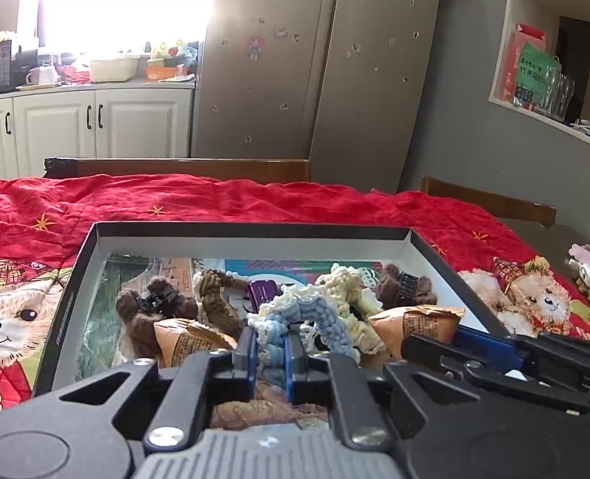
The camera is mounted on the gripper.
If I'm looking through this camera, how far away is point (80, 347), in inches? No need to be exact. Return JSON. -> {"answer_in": 7}
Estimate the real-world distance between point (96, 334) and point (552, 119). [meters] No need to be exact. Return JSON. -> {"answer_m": 1.33}
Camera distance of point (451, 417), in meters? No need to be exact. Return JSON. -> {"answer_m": 0.06}
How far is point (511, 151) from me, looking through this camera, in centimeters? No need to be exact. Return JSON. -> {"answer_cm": 102}
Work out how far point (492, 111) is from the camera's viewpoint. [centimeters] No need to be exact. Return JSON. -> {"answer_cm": 108}
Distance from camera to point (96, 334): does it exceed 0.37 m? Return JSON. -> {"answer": false}
